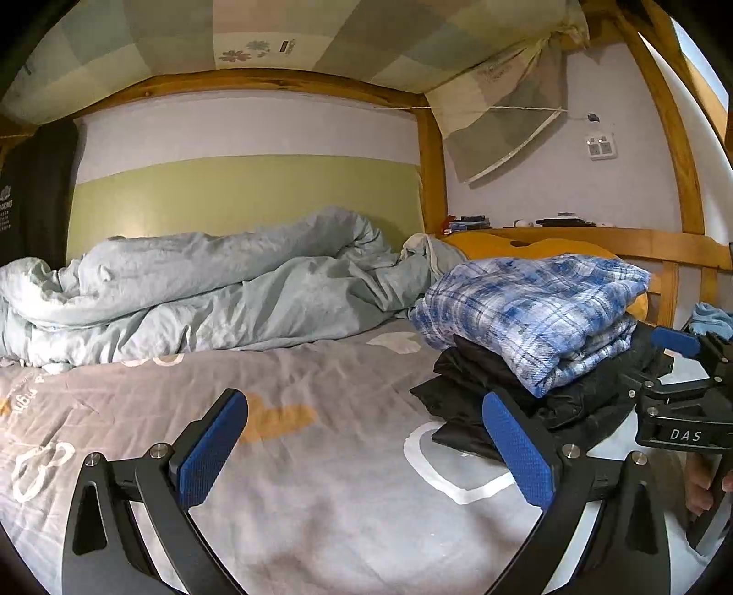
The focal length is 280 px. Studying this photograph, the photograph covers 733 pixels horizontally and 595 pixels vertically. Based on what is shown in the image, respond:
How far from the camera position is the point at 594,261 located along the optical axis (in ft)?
0.75

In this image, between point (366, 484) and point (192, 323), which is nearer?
point (366, 484)

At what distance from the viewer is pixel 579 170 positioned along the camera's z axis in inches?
23.11

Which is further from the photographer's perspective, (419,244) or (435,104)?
(435,104)

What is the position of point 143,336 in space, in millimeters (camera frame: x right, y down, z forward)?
(-438, 54, 424)

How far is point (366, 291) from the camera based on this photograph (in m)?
0.67

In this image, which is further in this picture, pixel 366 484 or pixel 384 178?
pixel 384 178

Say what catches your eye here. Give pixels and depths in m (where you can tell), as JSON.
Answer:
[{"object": "grey bed sheet", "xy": [298, 457], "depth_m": 0.232}, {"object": "shelf", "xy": [574, 235]}, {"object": "crumpled pale duvet", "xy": [206, 293], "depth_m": 0.526}, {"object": "folded blue plaid shirt", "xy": [527, 311], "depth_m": 0.190}, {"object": "folded black puffer jacket", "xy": [463, 391], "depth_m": 0.235}]

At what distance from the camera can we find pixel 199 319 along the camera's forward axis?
1.534 feet

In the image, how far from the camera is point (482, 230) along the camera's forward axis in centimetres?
89.2

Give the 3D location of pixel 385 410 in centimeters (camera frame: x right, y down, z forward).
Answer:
(2.1, 11.7, 31.1)

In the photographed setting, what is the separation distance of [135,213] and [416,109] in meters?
1.22

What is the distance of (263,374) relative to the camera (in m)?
0.41

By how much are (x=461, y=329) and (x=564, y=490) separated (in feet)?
0.71

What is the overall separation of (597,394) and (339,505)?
0.738 ft

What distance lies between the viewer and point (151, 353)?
16.71 inches

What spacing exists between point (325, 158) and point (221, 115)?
440 millimetres

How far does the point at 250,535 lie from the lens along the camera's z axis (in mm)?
138
